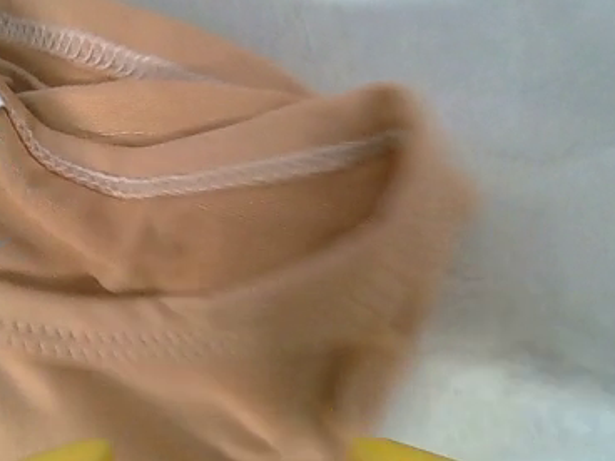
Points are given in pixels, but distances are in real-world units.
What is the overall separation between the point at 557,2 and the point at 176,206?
85 mm

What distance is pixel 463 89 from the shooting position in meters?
0.139

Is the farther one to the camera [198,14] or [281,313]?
[198,14]

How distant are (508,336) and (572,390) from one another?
15 mm

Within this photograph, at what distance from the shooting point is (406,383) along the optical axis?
140 millimetres

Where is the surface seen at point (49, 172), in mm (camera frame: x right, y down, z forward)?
(-54, -12, 131)

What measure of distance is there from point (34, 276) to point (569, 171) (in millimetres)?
111

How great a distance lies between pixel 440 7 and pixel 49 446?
124 mm

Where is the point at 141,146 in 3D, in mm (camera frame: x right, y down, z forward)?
(-35, -18, 135)

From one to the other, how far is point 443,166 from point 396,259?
0.068 ft

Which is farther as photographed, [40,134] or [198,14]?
[198,14]

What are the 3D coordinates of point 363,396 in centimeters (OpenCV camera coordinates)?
(1.1, 3.4, 13.8)

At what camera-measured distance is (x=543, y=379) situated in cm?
13.4

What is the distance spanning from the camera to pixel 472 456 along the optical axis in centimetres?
13.6

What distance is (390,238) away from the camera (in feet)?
0.435

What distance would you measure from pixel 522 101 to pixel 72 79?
3.81 inches

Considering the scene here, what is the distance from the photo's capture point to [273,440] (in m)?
0.134

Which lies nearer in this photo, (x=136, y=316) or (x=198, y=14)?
(x=136, y=316)

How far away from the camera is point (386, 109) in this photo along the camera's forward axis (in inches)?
5.18

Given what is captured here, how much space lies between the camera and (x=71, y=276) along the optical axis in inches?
5.35

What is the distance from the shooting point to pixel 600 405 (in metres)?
0.132
